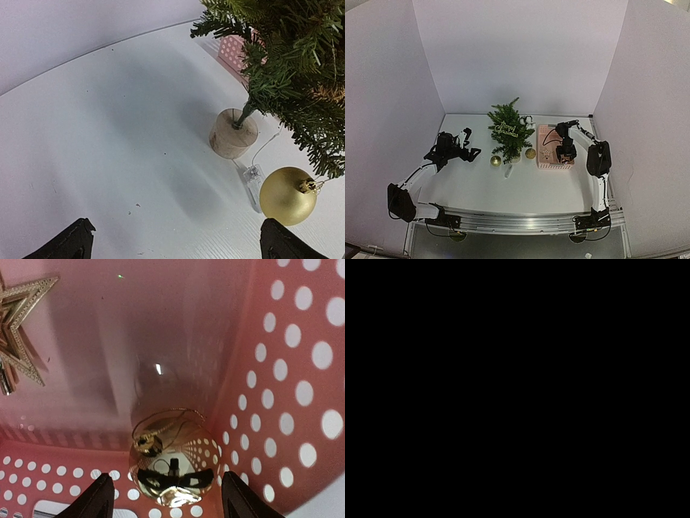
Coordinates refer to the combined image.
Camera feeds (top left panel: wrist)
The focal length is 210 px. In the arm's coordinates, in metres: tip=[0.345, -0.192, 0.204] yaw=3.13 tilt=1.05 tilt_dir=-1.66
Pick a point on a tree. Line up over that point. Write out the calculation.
Tree: at (292, 63)
Going straight down, the gripper lands at: (158, 244)
Offset right in the image ≈ 0.071 m
Offset up in the image ≈ 0.093 m
Image right, in the arm's axes = (cos(yaw), sin(yaw)) = (cos(3.13), sin(3.13)) = (-1.000, 0.012)
Image up, in the arm's axes = (-sin(yaw), cos(yaw)) = (-0.012, -1.000)
Move = offset right × image right + offset up × image up = 0.071 × (-1.000, 0.012) + 0.093 × (-0.012, -1.000) = (-0.072, -0.092) m
New position = tip + move = (0.345, -0.192) + (-0.072, -0.092) = (0.273, -0.284) m
Length of the move = √((-0.072)² + (-0.092)²) = 0.117 m
Already lined up (within 0.02 m)? 0.117 ≥ 0.02, so no
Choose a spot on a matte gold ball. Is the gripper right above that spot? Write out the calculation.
Matte gold ball: at (287, 195)
Going straight down, the gripper lands at: (158, 244)
Offset right in the image ≈ 0.095 m
Offset up in the image ≈ 0.028 m
Image right, in the arm's axes = (cos(yaw), sin(yaw)) = (cos(3.13), sin(3.13)) = (-1.000, 0.012)
Image up, in the arm's axes = (-sin(yaw), cos(yaw)) = (-0.012, -1.000)
Move = offset right × image right + offset up × image up = 0.095 × (-1.000, 0.012) + 0.028 × (-0.012, -1.000) = (-0.095, -0.027) m
New position = tip + move = (0.345, -0.192) + (-0.095, -0.027) = (0.250, -0.219) m
Length of the move = √((-0.095)² + (-0.027)²) = 0.099 m
Lined up (within 0.02 m)? 0.099 ≥ 0.02, so no
